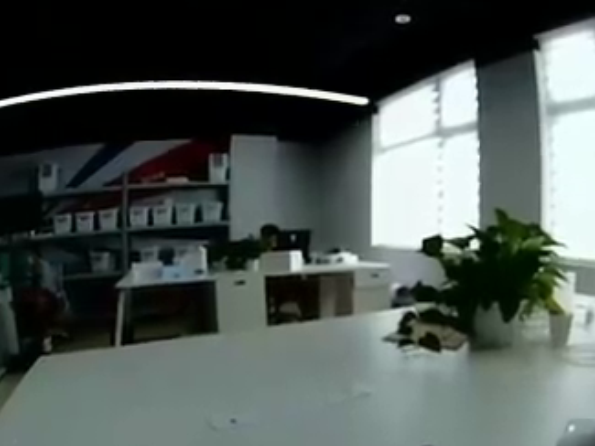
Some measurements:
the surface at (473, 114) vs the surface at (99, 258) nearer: The surface at (473, 114)
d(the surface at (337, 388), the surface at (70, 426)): 0.50 m
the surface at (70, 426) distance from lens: 0.51 m
